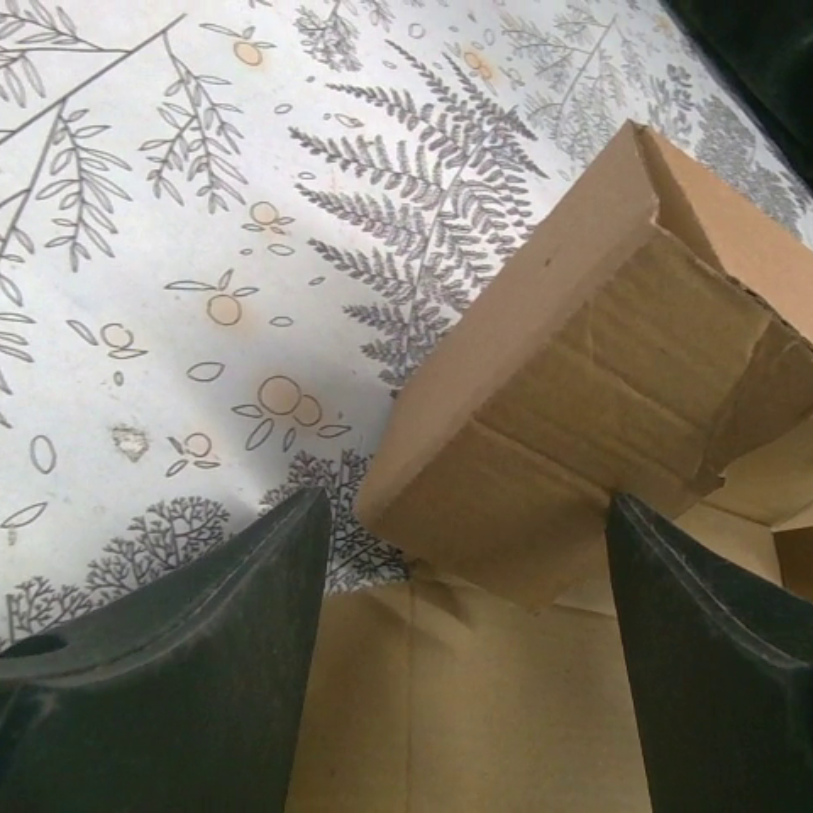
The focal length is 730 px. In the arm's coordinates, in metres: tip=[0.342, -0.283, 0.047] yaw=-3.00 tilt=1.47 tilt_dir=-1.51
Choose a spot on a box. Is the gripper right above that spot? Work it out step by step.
Box: at (641, 368)
Where the gripper would land: (457, 514)
Gap right in the picture ≈ 0.007 m
Gap up in the picture ≈ 0.014 m
Picture right, in the arm's axes = (cos(yaw), sin(yaw)) = (cos(-3.00), sin(-3.00)) = (-0.990, -0.141)
Picture up, in the arm's axes = (-sin(yaw), cos(yaw)) = (0.141, -0.990)
Move = gap right * picture right + gap up * picture up = 0.007 * (-0.990, -0.141) + 0.014 * (0.141, -0.990) = (-0.005, -0.015) m
Goal = tip + move = (0.342, -0.283) + (-0.005, -0.015) = (0.337, -0.298) m
Distance to move = sqrt((-0.005)^2 + (-0.015)^2) = 0.016 m
Lined up (within 0.02 m)? 0.016 < 0.02, so yes
